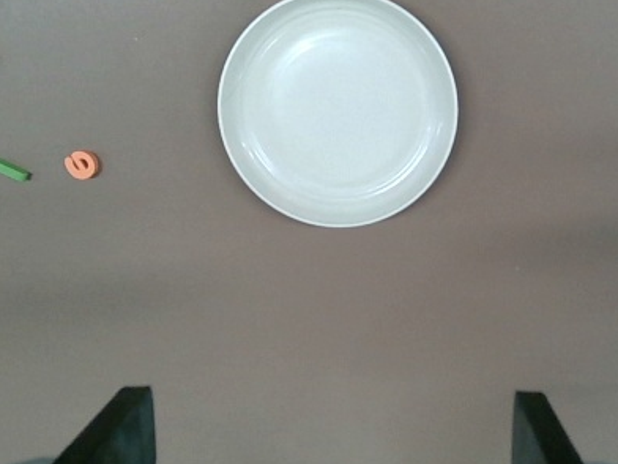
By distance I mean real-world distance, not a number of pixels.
The distance separating the spot at pixel 409,215 and the spot at pixel 325,11 is roughly 0.19 meters.
In this photo, of the spot at pixel 344,0 and the spot at pixel 352,278, the one closer to the camera is the spot at pixel 344,0.
A string stretched from the spot at pixel 415,333 to the spot at pixel 249,235 would measure 0.18 meters.
Seen from the camera, the spot at pixel 409,215 lies at a depth of 0.54 meters.
Between the spot at pixel 249,235 and the spot at pixel 325,11, the one more in the foreground is the spot at pixel 325,11.
